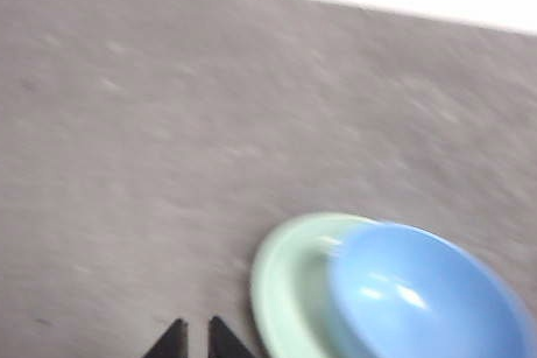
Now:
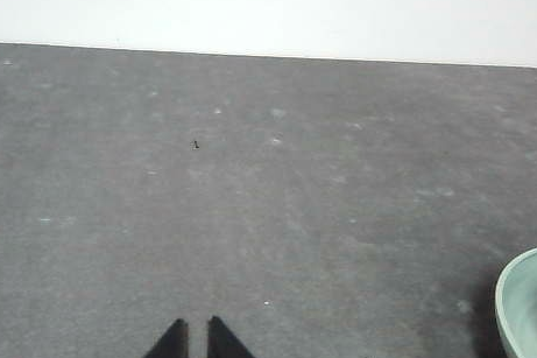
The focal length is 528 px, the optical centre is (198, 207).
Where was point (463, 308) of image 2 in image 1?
[241, 268]
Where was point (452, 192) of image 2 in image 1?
[257, 151]
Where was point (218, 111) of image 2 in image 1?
[53, 40]
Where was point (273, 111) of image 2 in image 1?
[109, 44]
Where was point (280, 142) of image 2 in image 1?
[112, 87]
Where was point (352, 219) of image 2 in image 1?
[168, 180]
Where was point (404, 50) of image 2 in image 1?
out of view
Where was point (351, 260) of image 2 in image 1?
[160, 223]
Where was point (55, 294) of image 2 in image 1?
out of view
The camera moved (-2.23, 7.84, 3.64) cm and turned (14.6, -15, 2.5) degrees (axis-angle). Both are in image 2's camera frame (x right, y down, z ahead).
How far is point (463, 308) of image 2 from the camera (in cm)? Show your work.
In image 1: (241, 268)
Lens distortion: small
With the camera's turn undone = (241, 268) rotated by (-14.6, 15, -2.5) degrees = (402, 415)
Shift in y = 415 − 308 = 107 px
Pixels from centre = 415 − 207 = 208 px
Depth = (focal length × move down − pixels from centre × move ahead) ÷ shift = (528 × 7.84 − 208 × 3.64) ÷ 107 = (4139.52 − 757.12) ÷ 107 = 3382.4 ÷ 107 = 31.6 cm
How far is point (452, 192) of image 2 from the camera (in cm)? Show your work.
In image 1: (257, 151)
Lens distortion: small
With the camera's turn undone = (257, 151) rotated by (-14.6, 15, -2.5) degrees = (406, 282)
Shift in y = 282 − 192 = 90 px
Pixels from centre = 282 − 207 = 75 px
Depth = (focal length × move down − pixels from centre × move ahead) ÷ shift = (528 × 7.84 − 75 × 3.64) ÷ 90 = (4139.52 − 273) ÷ 90 = 3866.52 ÷ 90 = 43.0 cm
